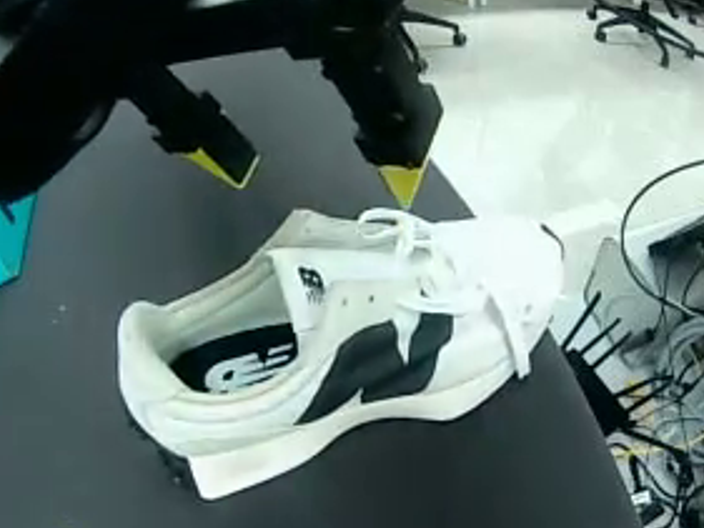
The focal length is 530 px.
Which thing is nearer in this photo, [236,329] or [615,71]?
[236,329]

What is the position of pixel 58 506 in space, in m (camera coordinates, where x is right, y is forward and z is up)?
(-0.189, 0.277, -0.154)

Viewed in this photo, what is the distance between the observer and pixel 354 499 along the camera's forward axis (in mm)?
281

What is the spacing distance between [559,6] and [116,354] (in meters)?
3.40

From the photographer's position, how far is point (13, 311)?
1.311ft

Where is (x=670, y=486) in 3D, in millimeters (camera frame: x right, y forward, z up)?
(638, 824, -384)

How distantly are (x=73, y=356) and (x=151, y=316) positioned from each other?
0.510 ft

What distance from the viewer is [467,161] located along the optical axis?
1.75 metres

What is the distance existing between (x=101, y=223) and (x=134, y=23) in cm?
41.1

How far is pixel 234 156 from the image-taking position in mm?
246

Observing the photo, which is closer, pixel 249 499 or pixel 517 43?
pixel 249 499

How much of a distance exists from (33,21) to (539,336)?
1.020ft

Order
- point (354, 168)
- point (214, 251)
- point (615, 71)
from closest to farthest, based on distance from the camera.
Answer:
point (214, 251) < point (354, 168) < point (615, 71)

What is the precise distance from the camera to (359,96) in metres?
0.15

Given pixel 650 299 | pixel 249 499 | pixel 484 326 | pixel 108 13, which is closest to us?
pixel 108 13

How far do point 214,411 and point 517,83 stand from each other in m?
2.21

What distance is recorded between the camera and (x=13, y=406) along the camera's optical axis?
1.087 ft

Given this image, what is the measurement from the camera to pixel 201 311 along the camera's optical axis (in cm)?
28.3

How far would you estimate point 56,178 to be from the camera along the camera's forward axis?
21.14 inches

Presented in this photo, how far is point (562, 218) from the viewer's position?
1.55m

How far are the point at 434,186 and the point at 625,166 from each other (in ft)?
5.24

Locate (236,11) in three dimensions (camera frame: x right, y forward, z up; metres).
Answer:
(-0.026, 0.122, 0.066)
